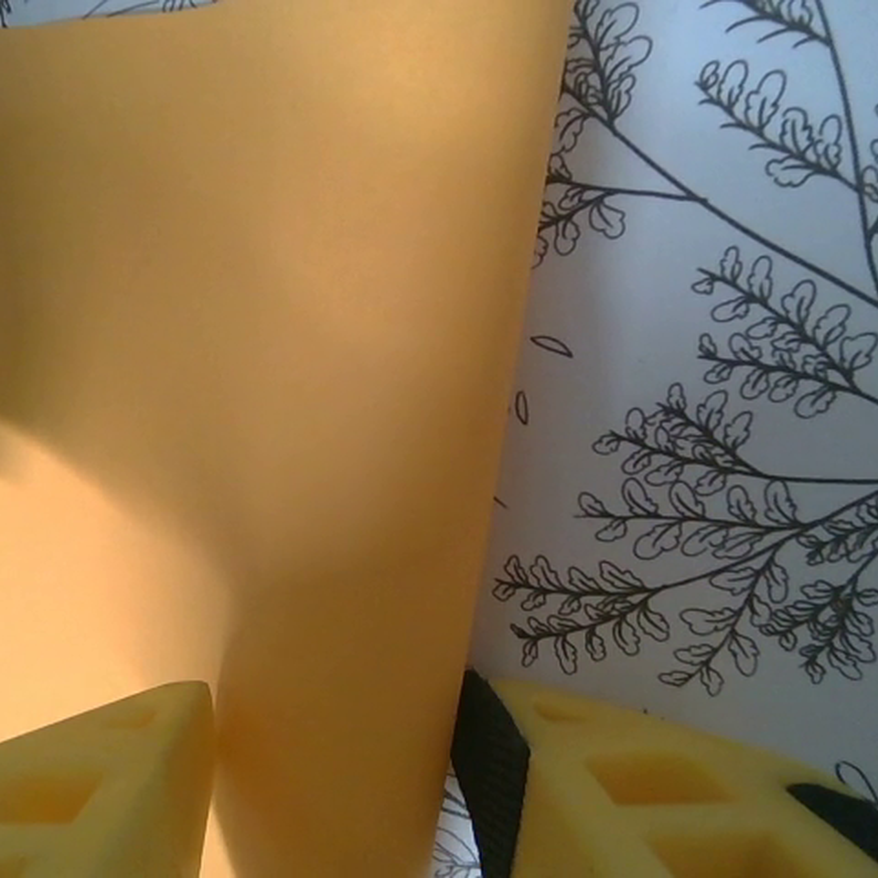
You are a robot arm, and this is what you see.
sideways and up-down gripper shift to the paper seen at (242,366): Left: 13 millimetres and up: 41 millimetres.
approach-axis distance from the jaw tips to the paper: 17 millimetres.
